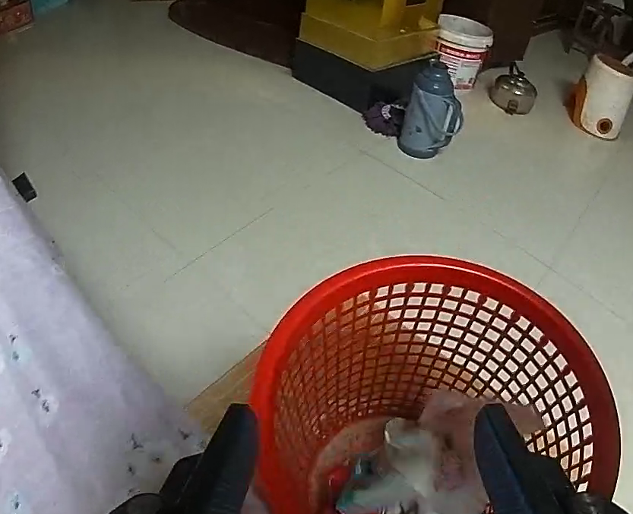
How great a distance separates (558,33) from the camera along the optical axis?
323.9cm

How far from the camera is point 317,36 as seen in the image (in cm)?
188.7

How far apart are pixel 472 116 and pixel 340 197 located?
2.974 ft

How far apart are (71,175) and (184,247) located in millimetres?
655

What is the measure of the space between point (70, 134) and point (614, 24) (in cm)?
388.7

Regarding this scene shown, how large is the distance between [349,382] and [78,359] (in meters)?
0.20

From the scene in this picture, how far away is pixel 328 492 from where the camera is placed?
13.22 inches

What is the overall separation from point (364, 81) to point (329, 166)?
46.9 cm

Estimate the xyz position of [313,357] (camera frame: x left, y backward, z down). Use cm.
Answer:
(0.2, -28.5, 6.2)

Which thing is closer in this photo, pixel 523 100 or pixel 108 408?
pixel 108 408

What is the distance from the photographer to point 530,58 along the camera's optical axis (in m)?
2.70

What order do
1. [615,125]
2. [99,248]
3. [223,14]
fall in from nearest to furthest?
[99,248]
[615,125]
[223,14]

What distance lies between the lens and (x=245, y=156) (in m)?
1.68

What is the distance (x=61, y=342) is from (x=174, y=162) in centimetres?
147.9

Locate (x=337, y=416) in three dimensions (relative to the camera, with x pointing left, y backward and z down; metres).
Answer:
(-0.016, -0.378, 0.134)

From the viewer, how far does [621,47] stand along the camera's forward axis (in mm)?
3040

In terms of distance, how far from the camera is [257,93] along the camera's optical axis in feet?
6.58

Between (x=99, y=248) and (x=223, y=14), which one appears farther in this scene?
(x=223, y=14)

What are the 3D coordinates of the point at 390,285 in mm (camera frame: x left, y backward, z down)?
(-47, -290, 18)

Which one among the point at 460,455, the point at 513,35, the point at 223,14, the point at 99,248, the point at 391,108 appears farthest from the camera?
the point at 223,14

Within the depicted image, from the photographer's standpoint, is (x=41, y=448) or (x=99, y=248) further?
(x=99, y=248)

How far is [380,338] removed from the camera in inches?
12.71

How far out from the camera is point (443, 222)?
149.9 cm
